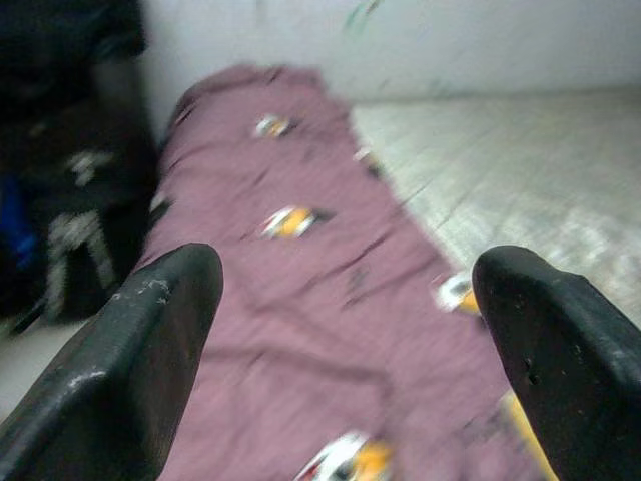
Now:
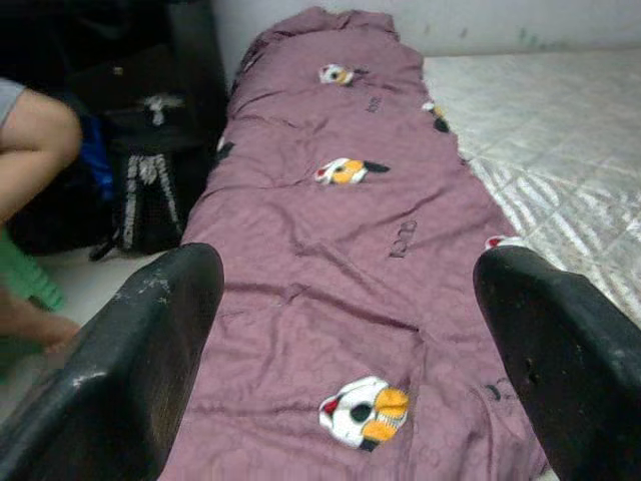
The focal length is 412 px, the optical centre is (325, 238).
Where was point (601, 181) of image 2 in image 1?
[523, 213]
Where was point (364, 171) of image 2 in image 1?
[308, 221]
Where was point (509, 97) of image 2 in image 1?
[431, 142]
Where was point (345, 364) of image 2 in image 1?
[318, 424]
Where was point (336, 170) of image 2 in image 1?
[281, 222]
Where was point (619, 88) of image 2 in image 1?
[521, 131]
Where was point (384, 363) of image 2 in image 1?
[356, 418]
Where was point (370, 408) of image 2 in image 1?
[354, 465]
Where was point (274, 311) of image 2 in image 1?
[238, 375]
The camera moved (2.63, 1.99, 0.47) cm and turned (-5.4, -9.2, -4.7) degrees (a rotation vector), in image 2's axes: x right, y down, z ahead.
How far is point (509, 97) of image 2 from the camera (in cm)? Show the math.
In image 1: (431, 142)
Lens distortion: small
With the camera's turn undone = (431, 142) rotated by (5.4, 9.2, 4.7) degrees = (519, 106)
Disparity in x = 519 - 509 = 10 px
Pixels from centre = 519 - 325 = 194 px
Depth = (focal length * move right - pixels from centre * move ahead) / disparity = (412 * 2.63 - 194 * 0.47) / 10 = (1083.56 - 91.18) / 10 = 992.38 / 10 = 99.2 cm
